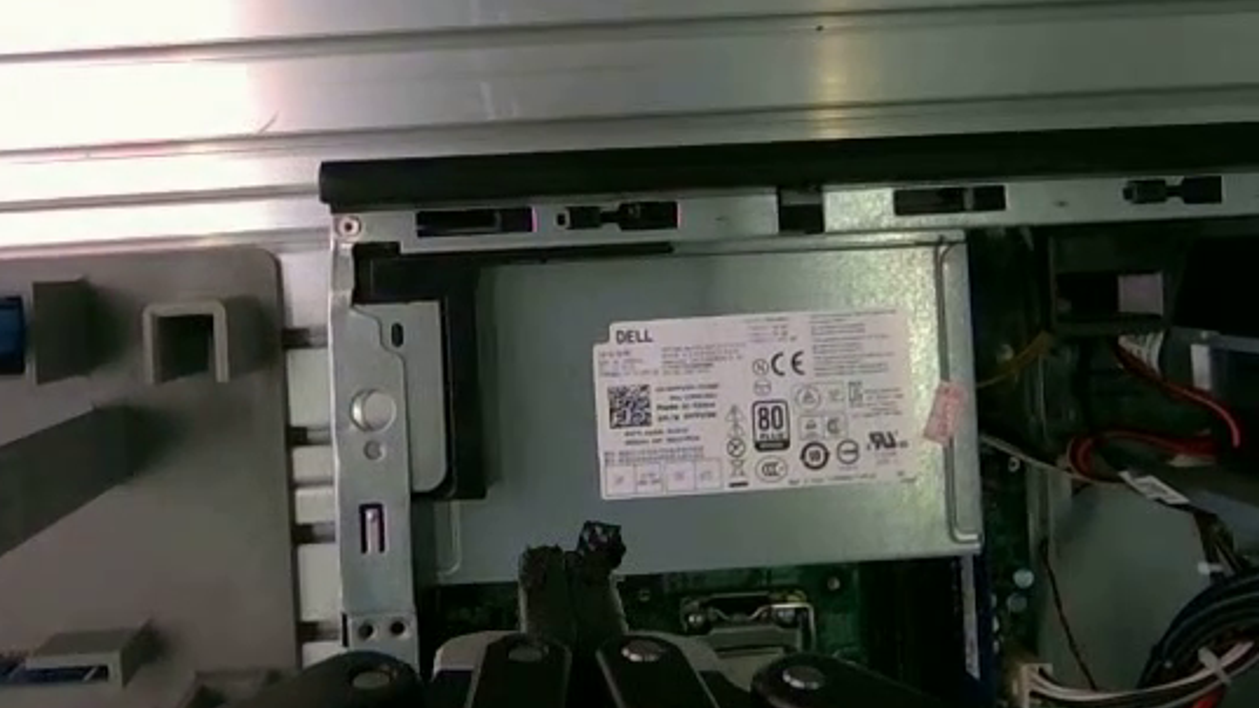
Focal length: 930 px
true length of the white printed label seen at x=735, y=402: 75 mm
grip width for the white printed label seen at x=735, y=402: 42 mm
